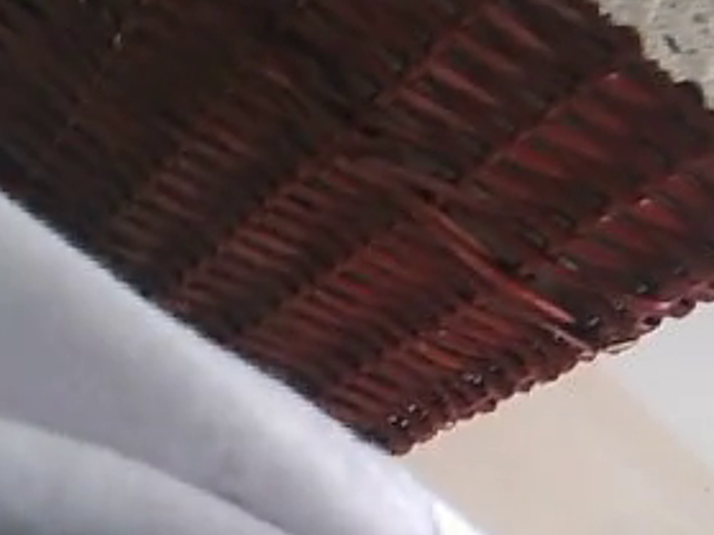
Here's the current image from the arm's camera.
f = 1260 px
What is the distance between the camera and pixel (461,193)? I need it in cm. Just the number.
42.9
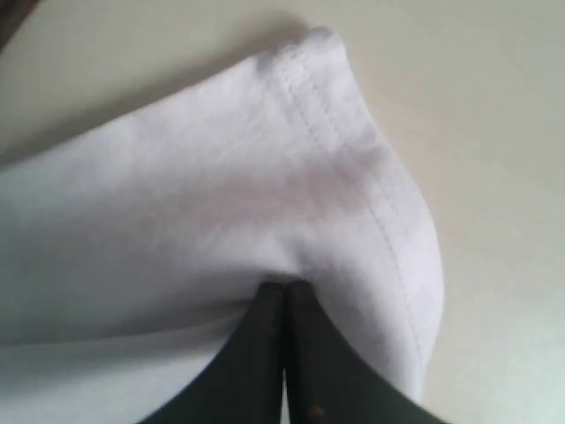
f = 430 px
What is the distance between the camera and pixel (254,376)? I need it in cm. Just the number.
7.3
